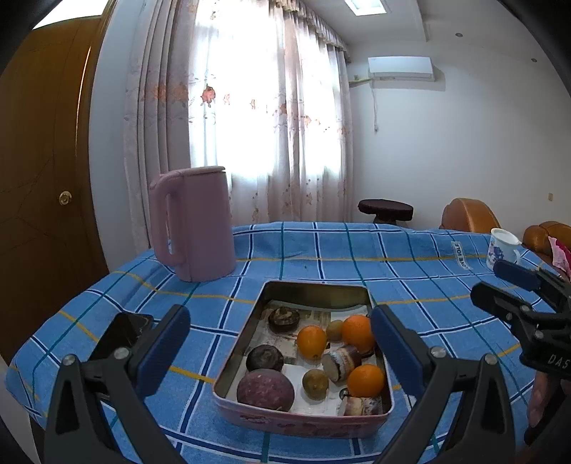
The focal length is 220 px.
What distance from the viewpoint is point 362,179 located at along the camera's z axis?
2.494 m

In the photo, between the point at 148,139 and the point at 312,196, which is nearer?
the point at 148,139

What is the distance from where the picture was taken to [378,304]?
315 millimetres

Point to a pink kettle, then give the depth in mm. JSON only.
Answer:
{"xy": [193, 225], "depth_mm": 370}

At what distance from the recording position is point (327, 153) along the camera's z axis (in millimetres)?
2034

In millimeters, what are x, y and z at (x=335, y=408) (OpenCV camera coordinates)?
(54, 158, 161)

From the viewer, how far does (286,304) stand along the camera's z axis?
321mm

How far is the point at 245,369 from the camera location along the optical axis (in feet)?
0.689

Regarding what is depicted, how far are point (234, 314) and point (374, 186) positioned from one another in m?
2.591

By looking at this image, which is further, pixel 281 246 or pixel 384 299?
pixel 281 246

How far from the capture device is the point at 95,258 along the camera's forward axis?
726 millimetres

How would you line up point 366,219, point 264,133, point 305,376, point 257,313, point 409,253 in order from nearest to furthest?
point 305,376 → point 257,313 → point 409,253 → point 264,133 → point 366,219

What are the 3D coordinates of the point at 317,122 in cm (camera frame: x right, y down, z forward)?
(35.5, -111.9, 176.0)

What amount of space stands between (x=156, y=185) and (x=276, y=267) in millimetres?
281

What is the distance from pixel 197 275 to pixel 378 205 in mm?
2060

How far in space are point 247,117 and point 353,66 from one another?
208.2 cm

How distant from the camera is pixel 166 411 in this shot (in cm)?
14.7

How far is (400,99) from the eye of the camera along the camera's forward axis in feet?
6.114

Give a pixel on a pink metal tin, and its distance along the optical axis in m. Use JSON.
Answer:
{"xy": [303, 425], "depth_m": 0.125}
